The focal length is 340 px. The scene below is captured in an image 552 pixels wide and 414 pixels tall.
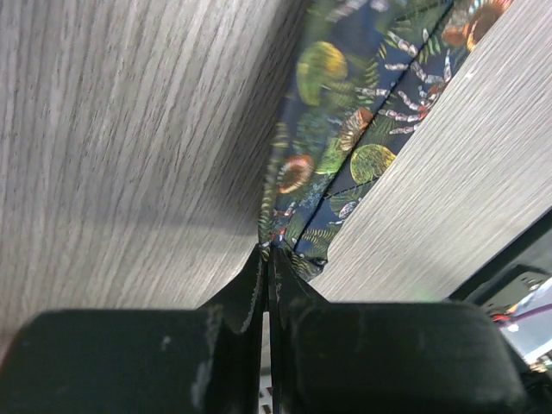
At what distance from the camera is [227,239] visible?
15.8 cm

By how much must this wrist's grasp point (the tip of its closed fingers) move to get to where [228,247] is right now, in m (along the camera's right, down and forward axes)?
(-0.020, 0.000, 0.013)

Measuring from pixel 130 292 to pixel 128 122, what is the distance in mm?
89

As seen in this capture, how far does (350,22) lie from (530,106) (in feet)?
0.402

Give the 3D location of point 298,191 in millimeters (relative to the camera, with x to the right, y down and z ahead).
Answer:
(9, -7, 139)

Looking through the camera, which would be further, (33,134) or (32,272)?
(32,272)

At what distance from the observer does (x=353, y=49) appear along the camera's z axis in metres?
0.110

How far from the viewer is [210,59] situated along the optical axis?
0.103 m

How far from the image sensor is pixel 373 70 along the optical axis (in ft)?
0.381

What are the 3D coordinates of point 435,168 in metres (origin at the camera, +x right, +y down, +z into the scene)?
(0.083, -0.021, 0.176)

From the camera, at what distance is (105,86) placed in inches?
3.84

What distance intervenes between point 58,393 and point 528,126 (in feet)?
0.729

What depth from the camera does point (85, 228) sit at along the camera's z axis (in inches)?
5.04

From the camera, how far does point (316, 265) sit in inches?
6.94

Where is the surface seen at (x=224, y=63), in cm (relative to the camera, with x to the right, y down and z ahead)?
(-1.6, -4.5, 10.5)

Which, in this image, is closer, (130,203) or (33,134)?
(33,134)

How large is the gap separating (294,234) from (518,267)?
0.277m

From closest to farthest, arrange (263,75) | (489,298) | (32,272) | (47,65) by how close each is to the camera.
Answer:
(47,65), (263,75), (32,272), (489,298)

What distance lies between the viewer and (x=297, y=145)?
4.96 inches

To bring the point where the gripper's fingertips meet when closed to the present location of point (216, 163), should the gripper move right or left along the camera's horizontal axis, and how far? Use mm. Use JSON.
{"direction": "left", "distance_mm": 20}

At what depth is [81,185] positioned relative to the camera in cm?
11.5

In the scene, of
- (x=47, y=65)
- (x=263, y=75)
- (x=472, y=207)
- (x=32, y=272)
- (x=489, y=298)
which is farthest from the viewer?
(x=489, y=298)

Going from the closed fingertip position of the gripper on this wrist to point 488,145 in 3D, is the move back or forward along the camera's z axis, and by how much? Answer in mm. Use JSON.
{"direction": "forward", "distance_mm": 28}

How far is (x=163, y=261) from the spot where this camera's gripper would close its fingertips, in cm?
4.9

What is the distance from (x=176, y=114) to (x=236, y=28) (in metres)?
0.033

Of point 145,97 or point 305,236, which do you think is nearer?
point 145,97

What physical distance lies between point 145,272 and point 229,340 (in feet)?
0.408
